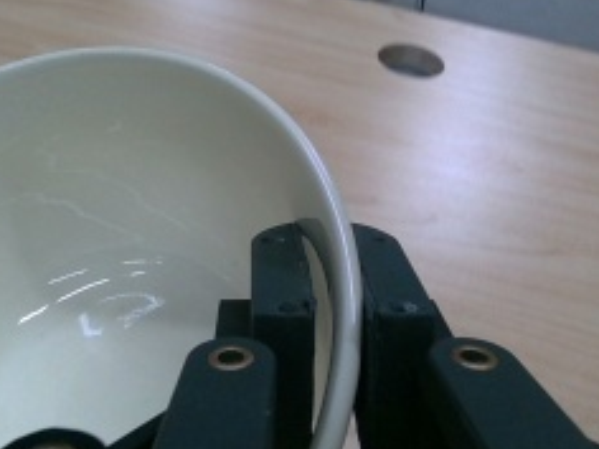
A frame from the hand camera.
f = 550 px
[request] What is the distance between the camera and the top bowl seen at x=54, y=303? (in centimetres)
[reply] 17.8 centimetres
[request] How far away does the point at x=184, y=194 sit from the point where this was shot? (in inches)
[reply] 6.7 inches
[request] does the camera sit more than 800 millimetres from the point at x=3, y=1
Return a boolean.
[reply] false
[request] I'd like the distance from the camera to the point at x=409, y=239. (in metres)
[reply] 0.287 metres
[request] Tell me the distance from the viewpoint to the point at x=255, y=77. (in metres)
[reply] 0.374 metres
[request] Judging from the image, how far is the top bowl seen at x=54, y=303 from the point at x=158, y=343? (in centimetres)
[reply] 3.7 centimetres
